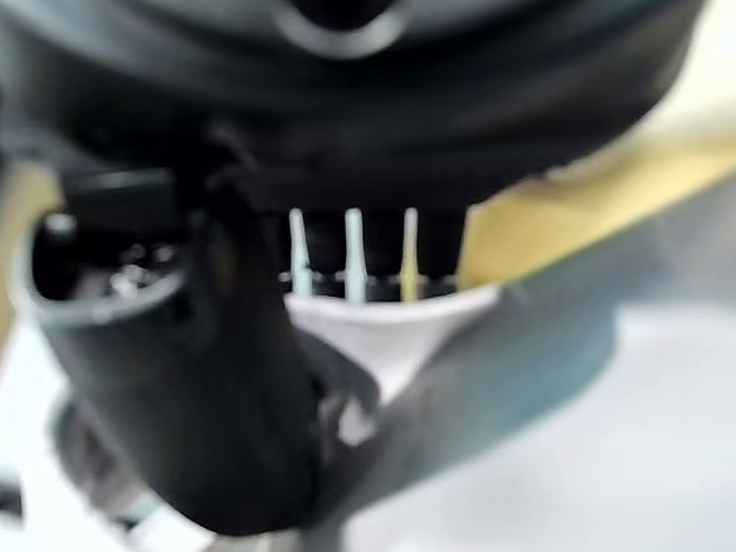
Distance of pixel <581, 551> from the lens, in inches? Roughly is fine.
about 3 in
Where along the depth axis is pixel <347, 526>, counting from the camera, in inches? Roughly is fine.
about 3 in
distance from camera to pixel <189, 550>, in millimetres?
about 106 mm
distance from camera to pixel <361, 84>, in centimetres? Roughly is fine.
about 4 cm
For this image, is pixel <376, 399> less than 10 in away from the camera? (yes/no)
yes
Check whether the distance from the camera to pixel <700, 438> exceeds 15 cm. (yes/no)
no
